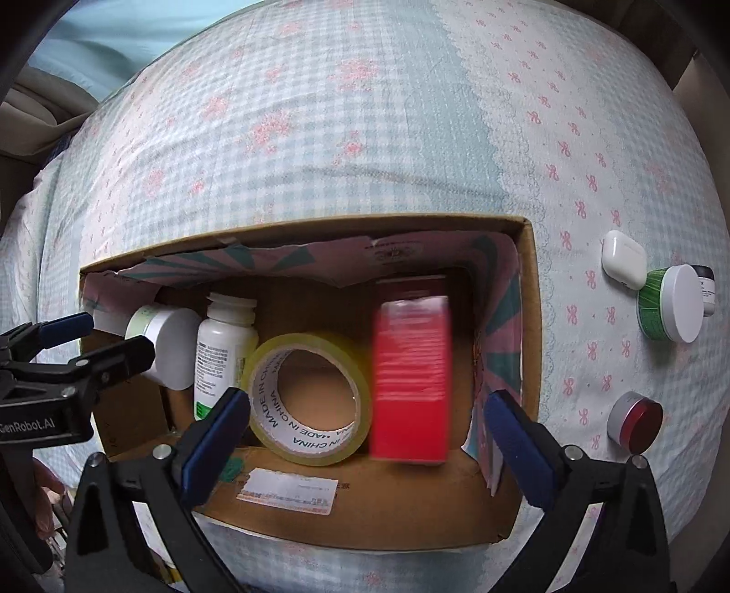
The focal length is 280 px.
If you measured from the camera, would point x=182, y=146 or point x=445, y=475 be closer?
point x=445, y=475

What distance is point x=423, y=542 from the camera at, in inches? Just the number.
4

Estimate, in the real 3D scene, the distance from point x=423, y=542 to point x=182, y=146. In inches, please. Just the number.
16

Are the camera and point x=317, y=351 separated by more than 3.1 inches?
Yes.

Point x=449, y=120 to point x=181, y=386, how far, in inches? Just the number.
12

please estimate depth for point x=449, y=120
In inches, please. Just the number.
7

Estimate how far from the lens point x=406, y=447 is. In inches, please. Just the number.
6

Report the depth value at point x=181, y=386. In inches, please. Just the number.
7

